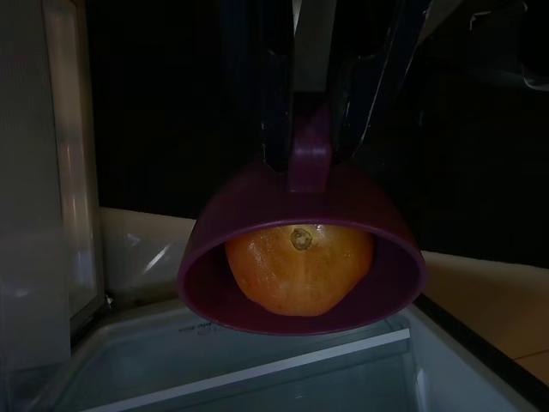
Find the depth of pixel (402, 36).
6.2 cm
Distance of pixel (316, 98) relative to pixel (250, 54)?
2.8 cm
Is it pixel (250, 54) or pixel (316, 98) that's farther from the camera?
pixel (316, 98)
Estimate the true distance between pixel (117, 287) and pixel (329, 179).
60.1 cm
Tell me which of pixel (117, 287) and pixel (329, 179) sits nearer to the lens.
pixel (329, 179)
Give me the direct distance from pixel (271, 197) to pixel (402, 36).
5.1 cm
